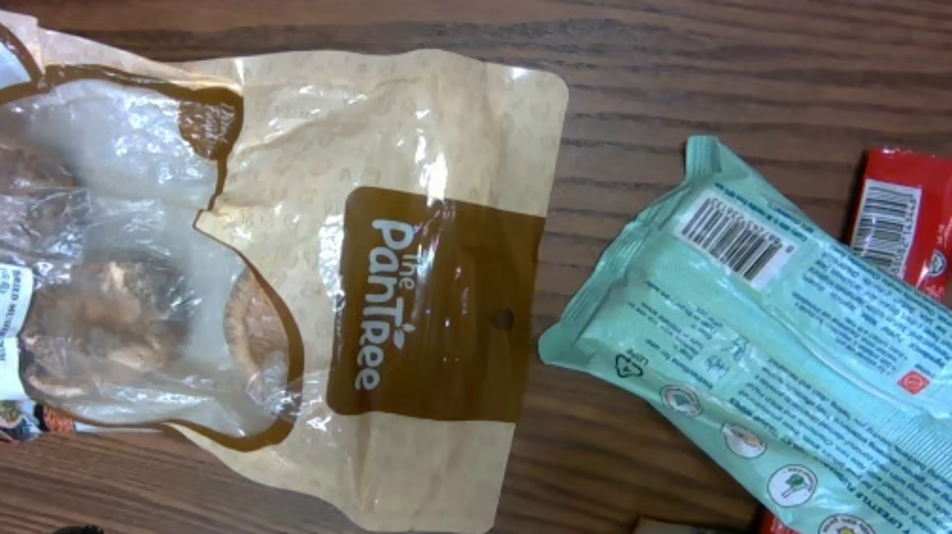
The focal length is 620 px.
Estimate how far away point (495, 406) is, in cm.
20.4
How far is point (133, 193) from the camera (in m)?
0.197
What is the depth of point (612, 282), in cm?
19.1
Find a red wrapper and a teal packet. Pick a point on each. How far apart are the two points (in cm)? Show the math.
Red wrapper: at (922, 189), depth: about 17.7 cm
Teal packet: at (820, 376), depth: about 16.6 cm
Difference in the image plane: about 6.6 cm
Depth difference = 17.7 - 16.6 = 1.1 cm
Total distance = sqrt(difference in the image plane^2 + depth difference^2) = sqrt(6.6^2 + 1.1^2) = 6.7 cm
